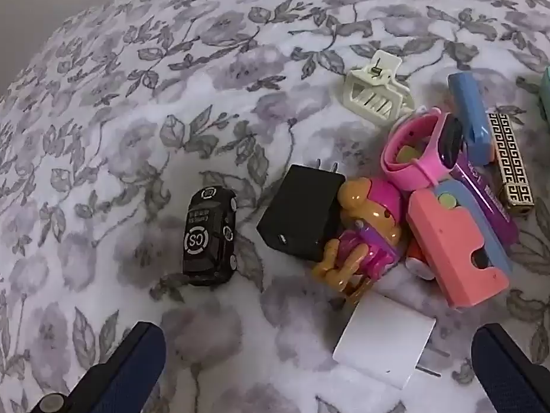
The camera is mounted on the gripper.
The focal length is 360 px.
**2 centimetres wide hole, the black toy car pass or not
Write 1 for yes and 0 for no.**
0

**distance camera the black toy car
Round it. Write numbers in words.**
Twenty-three centimetres

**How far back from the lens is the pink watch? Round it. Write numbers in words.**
Eighteen centimetres

